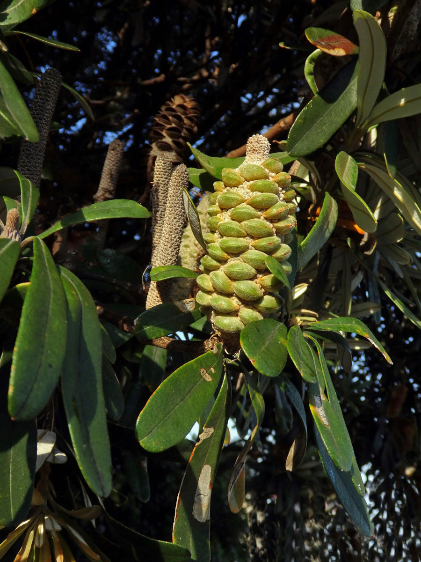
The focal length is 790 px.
Prompt: Distance of the green leaf located at column 86, row 385 from the lens?
Response: 47.5 cm

Prompt: depth from camera for the sunlit leaf located at column 39, row 338
Response: 44.5 cm

Prompt: Along the viewing direction, how far away is pixel column 230, row 253?
Response: 56.8 cm

Prompt: How distant is the sunlit leaf located at column 39, row 338 from the green leaf located at column 86, row 385?
Response: 4.8 cm

Prompt: How far is pixel column 258, row 287 from where the picture was taken?
Response: 55.7 cm

Prompt: What's the distance to pixel column 199, row 373 from the camera position?
Response: 55.0 cm

